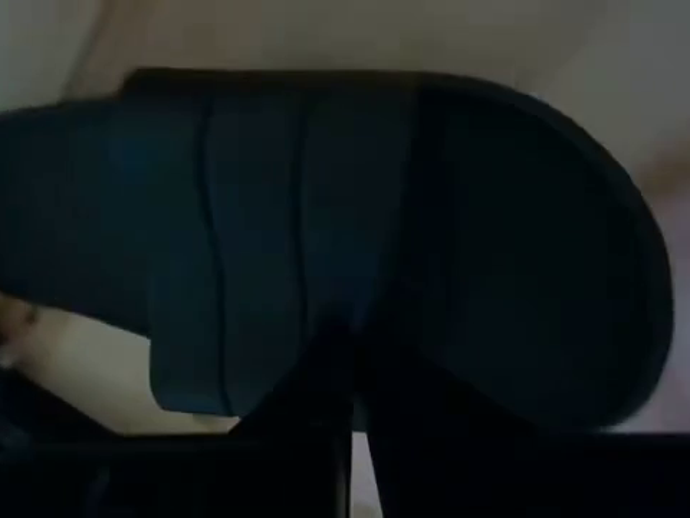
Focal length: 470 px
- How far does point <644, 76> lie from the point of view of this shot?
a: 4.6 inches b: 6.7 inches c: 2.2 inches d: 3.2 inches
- b
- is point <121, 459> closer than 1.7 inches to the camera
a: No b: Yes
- b
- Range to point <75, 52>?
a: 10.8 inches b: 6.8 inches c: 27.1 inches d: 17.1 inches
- b
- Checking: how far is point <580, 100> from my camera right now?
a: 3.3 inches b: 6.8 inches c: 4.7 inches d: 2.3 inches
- b
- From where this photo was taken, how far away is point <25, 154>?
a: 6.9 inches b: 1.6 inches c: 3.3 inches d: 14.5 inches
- a
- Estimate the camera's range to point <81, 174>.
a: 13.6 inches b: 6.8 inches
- b
